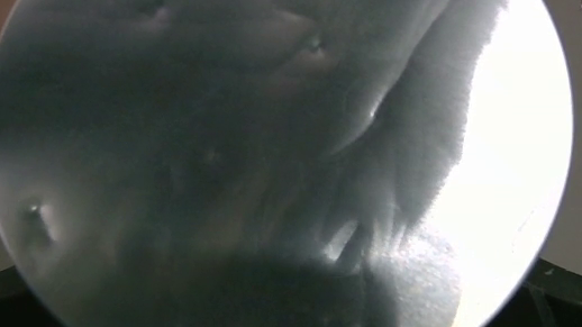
How much distance separates the camera from the shiny round disc seen at (276, 111)? (Unit: cm) Round it. Answer in a sentence. The distance from the camera to the shiny round disc seen at (276, 111) is 6 cm.
